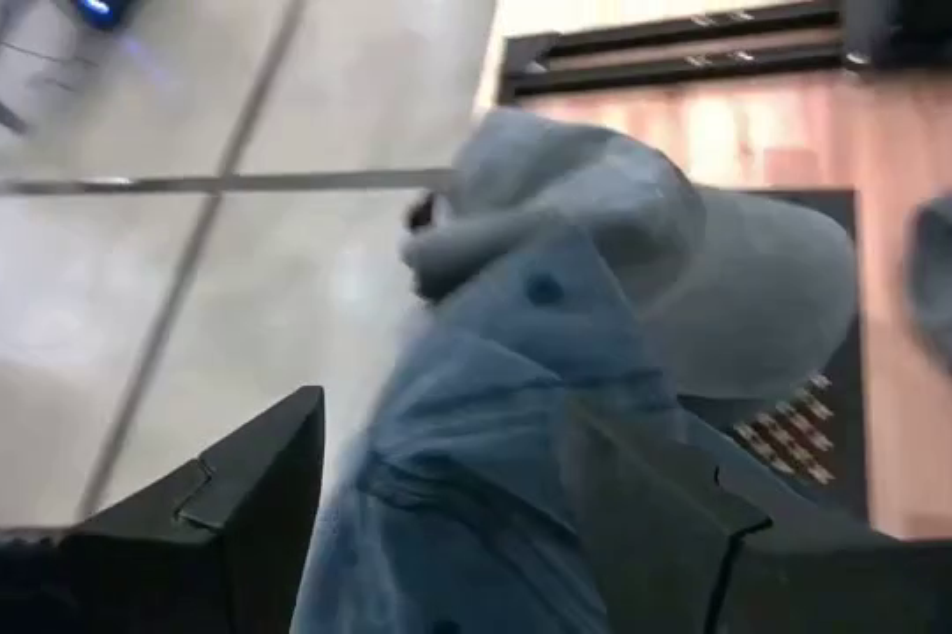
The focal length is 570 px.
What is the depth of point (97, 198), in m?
2.335
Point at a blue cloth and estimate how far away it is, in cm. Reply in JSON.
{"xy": [443, 555], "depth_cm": 16.8}
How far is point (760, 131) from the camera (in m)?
0.529
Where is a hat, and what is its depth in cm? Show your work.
Position in the image: (734, 263)
Endpoints: (450, 186), (843, 338)
Size in the image = sqrt((843 - 450)**2 + (338 - 186)**2) = 421 px
Actual size ~ 19.6 cm
Depth = focal length * actual size / size in the image = 570 * 19.6 / 421 = 26.5 cm
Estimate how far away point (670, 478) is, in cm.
7.3
